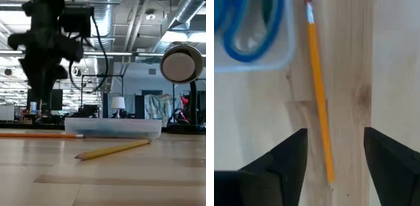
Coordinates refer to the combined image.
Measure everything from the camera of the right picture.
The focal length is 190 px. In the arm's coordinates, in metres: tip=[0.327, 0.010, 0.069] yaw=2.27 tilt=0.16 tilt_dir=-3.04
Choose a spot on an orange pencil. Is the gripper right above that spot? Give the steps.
Orange pencil: at (320, 94)
Where the gripper would land: (324, 108)
Offset right in the picture ≈ -0.004 m
Offset up in the picture ≈ 0.014 m
Picture right, in the arm's axes = (cos(yaw), sin(yaw)) = (cos(2.27), sin(2.27)) = (-0.644, 0.765)
Picture up, in the arm's axes = (-sin(yaw), cos(yaw)) = (-0.765, -0.644)
Move = offset right × picture right + offset up × picture up = -0.004 × (-0.644, 0.765) + 0.014 × (-0.765, -0.644) = (-0.008, -0.012) m
Target = tip + move = (0.327, 0.010) + (-0.008, -0.012) = (0.319, -0.002) m
Distance to move = √((-0.008)² + (-0.012)²) = 0.014 m
Lined up (within 0.02 m)? 0.014 < 0.02, so yes
